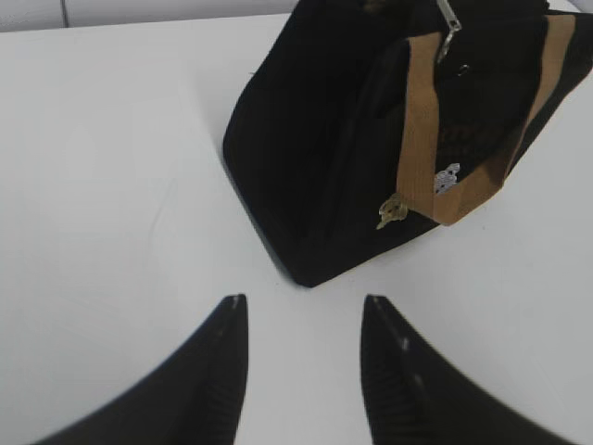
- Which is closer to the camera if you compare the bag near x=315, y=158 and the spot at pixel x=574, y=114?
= bag near x=315, y=158
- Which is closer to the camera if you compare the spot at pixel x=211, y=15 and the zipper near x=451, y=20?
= zipper near x=451, y=20
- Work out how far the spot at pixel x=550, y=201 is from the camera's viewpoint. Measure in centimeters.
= 48.1
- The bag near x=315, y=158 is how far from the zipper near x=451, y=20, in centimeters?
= 12.7
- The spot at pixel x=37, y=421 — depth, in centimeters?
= 28.0
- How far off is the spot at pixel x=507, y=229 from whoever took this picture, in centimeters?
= 44.7
